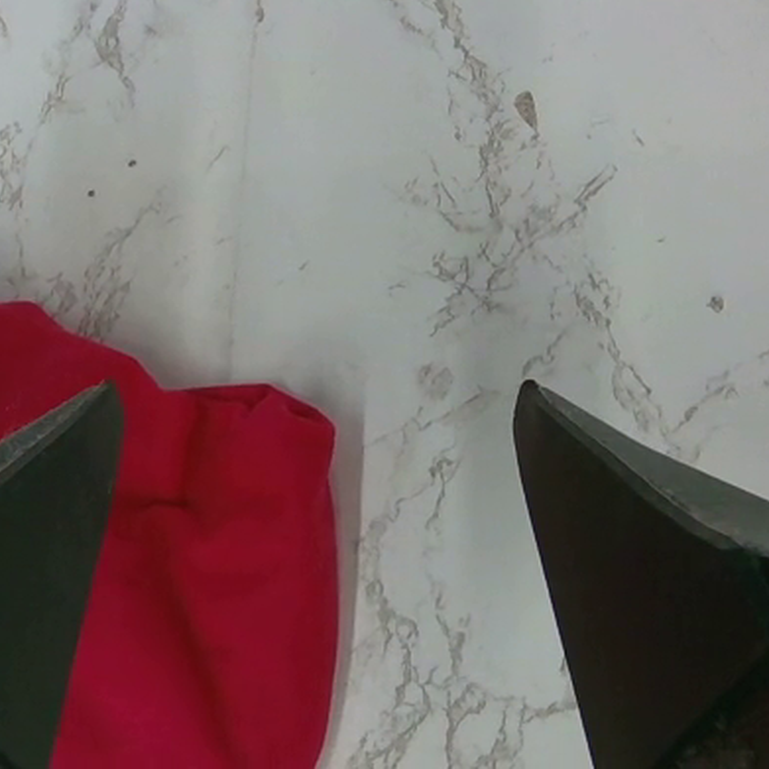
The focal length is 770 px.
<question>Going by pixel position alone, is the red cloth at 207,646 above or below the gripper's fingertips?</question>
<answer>below</answer>
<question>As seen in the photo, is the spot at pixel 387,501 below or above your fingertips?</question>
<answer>below</answer>
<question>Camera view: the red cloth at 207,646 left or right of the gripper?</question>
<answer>left</answer>
